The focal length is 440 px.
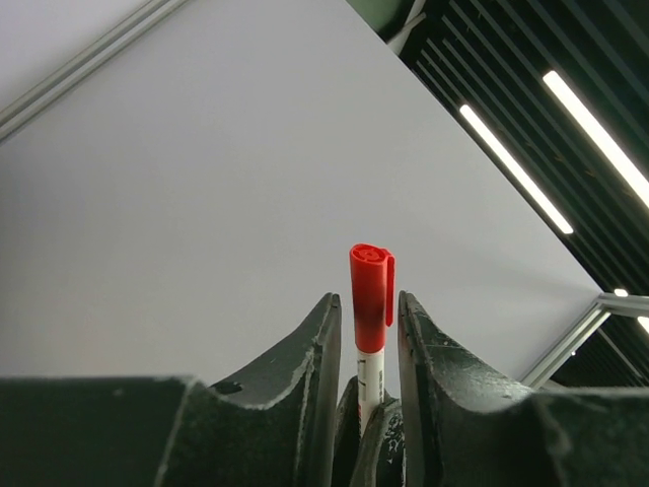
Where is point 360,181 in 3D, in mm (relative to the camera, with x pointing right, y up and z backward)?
(73, 123, -866)

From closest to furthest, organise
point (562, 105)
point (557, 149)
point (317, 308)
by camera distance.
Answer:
point (317, 308)
point (562, 105)
point (557, 149)

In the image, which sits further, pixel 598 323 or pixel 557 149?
pixel 557 149

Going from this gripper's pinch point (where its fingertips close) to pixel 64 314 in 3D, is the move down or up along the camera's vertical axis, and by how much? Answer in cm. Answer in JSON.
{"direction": "down", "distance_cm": 10.8}

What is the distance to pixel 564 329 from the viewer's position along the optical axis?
0.864 meters

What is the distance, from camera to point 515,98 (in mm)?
2526

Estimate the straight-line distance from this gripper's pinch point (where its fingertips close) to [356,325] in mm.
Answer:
12

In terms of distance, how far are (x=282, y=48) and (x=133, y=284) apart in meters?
0.535

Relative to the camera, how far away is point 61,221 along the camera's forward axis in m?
0.846

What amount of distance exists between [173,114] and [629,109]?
2.046 metres

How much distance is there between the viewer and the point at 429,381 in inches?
2.88

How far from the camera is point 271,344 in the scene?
0.844 m

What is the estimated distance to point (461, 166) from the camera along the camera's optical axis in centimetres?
87.4

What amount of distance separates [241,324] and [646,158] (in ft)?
7.238

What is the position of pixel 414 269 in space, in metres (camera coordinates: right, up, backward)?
(0.180, -0.051, -0.860)

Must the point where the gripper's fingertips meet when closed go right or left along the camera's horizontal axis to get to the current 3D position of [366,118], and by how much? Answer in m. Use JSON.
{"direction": "right", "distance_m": 0.071}

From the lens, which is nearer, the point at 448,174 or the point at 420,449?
the point at 420,449

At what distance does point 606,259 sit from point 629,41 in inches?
64.60

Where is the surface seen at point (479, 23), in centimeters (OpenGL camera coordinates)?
(86.6, 122.9, -236.2)

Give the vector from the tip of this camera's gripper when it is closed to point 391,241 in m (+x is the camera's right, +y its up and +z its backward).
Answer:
(0.120, 0.022, -0.713)

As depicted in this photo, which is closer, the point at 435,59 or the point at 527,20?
the point at 527,20

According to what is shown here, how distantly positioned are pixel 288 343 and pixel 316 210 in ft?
2.517

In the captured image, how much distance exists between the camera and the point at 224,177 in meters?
0.859

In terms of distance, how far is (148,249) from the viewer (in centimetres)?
84.8

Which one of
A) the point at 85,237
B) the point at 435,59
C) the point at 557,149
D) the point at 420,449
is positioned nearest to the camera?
the point at 420,449

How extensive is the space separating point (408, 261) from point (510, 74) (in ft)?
6.788

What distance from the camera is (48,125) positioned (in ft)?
2.800
